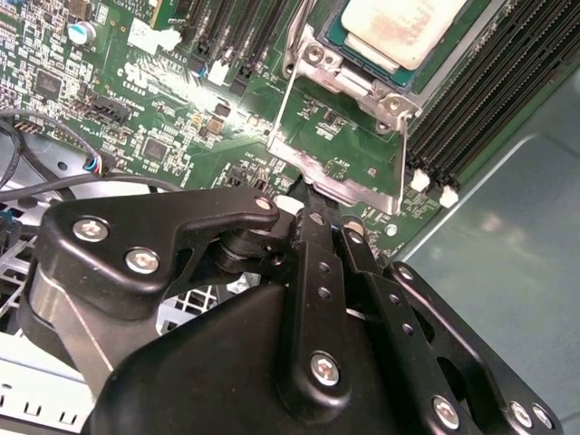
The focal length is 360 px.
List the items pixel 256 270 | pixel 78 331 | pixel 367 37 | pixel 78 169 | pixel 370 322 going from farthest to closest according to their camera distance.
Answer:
pixel 78 169
pixel 367 37
pixel 256 270
pixel 370 322
pixel 78 331

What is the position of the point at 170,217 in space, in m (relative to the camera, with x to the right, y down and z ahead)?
(-0.028, 0.000, 0.086)

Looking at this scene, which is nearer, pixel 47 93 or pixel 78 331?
pixel 78 331

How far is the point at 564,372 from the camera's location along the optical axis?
284mm

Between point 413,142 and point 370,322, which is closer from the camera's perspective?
point 370,322

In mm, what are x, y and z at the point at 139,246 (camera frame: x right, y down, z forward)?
(-30, 6, 72)

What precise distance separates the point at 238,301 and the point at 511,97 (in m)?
0.176

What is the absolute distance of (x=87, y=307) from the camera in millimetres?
66

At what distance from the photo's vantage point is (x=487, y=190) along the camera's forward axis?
193 mm

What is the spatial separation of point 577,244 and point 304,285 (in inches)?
5.91

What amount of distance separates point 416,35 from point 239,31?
7.8 centimetres

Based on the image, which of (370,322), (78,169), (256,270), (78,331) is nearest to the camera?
(78,331)

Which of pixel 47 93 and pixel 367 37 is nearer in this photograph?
pixel 367 37

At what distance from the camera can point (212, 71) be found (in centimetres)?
15.7

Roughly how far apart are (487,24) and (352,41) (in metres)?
0.061

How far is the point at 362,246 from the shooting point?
4.94 inches

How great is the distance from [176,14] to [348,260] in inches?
4.59

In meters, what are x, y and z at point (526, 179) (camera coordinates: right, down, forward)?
(0.116, -0.018, 0.174)

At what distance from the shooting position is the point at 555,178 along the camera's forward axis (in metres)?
0.159

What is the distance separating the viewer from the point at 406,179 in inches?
8.07

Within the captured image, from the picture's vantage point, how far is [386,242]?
23.2 cm

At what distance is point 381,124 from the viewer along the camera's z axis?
0.189 meters
